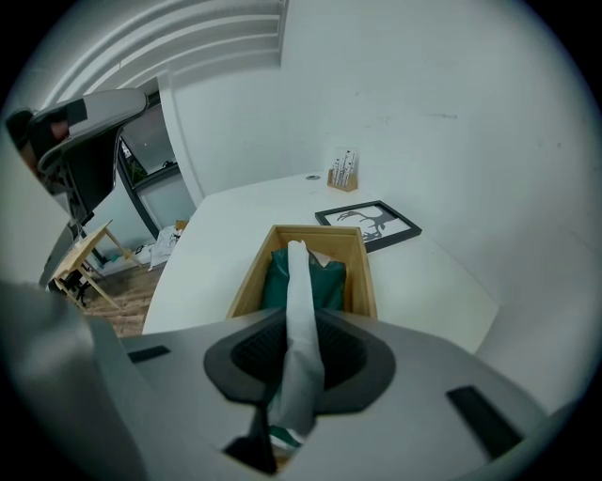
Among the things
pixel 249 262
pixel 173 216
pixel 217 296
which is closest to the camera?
pixel 217 296

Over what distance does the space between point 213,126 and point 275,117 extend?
19.69 inches

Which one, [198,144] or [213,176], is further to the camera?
[213,176]

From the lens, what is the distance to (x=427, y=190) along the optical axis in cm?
22.6

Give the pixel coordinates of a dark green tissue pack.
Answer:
(324, 281)

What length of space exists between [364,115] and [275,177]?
1.05 m

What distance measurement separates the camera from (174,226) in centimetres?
125.1

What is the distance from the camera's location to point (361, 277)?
0.418ft

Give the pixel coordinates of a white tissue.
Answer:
(299,302)

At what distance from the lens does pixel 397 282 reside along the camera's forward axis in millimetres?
190

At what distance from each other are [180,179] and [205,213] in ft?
4.13

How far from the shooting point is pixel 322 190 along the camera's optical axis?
1.560ft

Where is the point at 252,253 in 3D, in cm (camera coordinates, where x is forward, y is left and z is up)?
(26.3, 9.4, -3.0)

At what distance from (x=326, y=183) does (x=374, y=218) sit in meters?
0.28

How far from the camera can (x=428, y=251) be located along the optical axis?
0.22 metres

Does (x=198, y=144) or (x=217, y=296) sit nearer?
(x=217, y=296)

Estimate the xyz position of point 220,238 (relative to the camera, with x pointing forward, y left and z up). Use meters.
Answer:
(0.309, 0.192, -0.001)

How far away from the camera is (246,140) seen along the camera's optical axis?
97.6cm

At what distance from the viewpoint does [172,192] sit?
1158 millimetres
